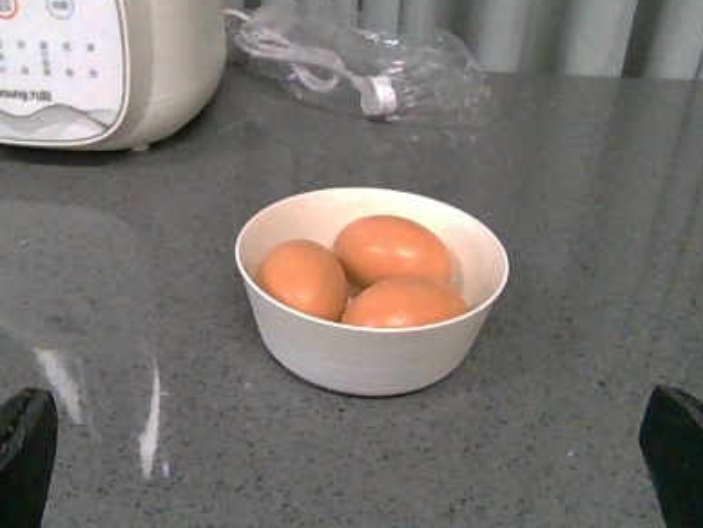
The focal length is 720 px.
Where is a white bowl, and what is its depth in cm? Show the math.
Location: (363, 361)
Endpoints: (247, 291), (500, 291)
Apparent size = 500 - 247 = 253 px
Physical size ~ 10.5 cm
Distance from the camera = focal length * physical size / apparent size = 720 * 10.5 / 253 = 29.9 cm
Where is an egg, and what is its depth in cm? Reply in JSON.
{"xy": [392, 247], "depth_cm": 33.2}
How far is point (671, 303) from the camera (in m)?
0.36
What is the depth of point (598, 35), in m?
0.69
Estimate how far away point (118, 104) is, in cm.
45.8
